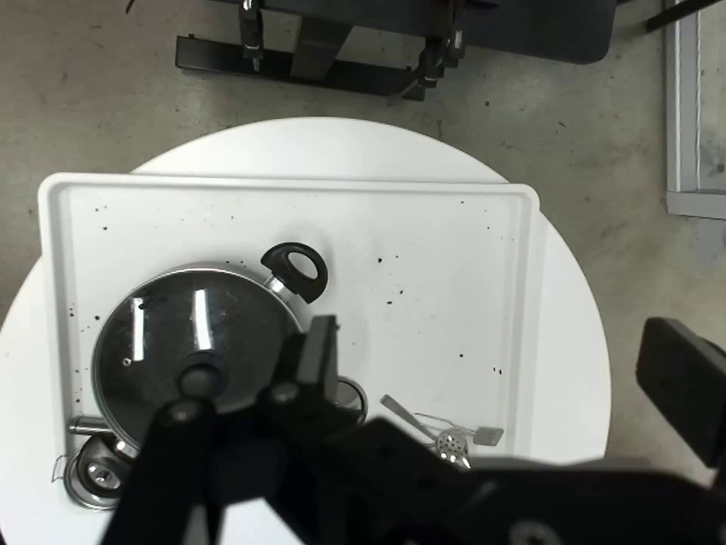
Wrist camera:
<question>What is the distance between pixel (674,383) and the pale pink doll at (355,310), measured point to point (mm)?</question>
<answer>I'd need a view that shows the pale pink doll, and this one doesn't.</answer>
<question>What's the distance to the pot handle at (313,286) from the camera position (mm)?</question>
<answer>About 671 millimeters.</answer>
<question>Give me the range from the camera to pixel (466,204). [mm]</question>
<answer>About 807 millimeters.</answer>
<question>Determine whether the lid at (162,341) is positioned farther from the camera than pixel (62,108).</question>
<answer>No.</answer>
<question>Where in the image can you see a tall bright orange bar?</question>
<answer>I can't answer that: there isn't a tall bright orange bar in the photo.</answer>
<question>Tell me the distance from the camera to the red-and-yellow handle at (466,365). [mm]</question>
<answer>This image doesn't seem to have a red-and-yellow handle in it.</answer>
